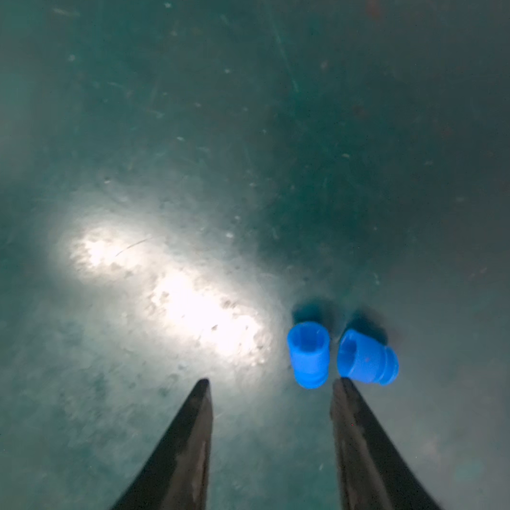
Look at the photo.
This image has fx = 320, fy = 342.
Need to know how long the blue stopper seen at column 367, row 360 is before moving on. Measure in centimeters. 2.5 cm.
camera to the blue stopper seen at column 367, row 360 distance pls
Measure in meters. Its depth is about 0.121 m.
